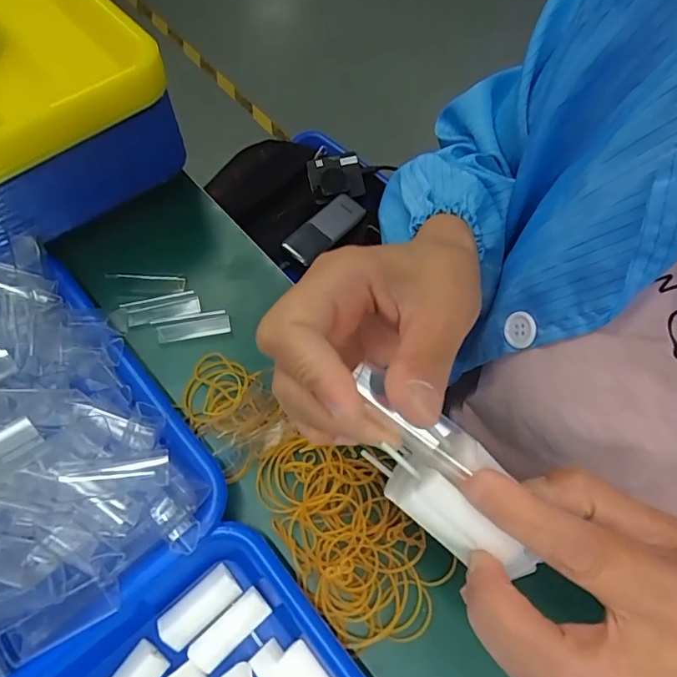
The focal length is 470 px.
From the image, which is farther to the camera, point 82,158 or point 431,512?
point 82,158

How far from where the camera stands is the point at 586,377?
23.8 centimetres

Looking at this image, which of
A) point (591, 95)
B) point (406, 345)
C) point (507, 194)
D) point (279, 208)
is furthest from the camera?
point (279, 208)

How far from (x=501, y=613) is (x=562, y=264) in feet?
0.523

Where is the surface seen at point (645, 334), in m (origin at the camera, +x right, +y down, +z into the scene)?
(0.140, -0.002, 0.215)

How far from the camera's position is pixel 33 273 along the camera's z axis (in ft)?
1.047

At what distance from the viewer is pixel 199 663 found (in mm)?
260

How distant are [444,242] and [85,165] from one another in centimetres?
26.0

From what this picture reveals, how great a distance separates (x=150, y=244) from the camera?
37.8 centimetres

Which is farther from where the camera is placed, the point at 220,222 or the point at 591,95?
the point at 220,222

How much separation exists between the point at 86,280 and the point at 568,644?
1.191 ft

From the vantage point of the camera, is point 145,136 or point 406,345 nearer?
point 406,345

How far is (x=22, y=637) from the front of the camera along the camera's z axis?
0.247 metres

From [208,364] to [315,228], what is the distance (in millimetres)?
363

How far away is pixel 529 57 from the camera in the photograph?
0.916 ft

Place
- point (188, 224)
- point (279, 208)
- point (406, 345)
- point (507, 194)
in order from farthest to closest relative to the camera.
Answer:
point (279, 208) → point (188, 224) → point (507, 194) → point (406, 345)

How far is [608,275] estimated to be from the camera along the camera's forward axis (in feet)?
0.719

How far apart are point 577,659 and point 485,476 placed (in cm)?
5.7

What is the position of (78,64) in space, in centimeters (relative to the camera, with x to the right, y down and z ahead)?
(-21.2, -22.3, 39.0)

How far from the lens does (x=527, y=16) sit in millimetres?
639

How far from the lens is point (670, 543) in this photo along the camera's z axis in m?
0.183

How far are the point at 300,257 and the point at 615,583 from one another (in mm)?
544

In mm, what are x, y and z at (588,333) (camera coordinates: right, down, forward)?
(123, -3, 232)
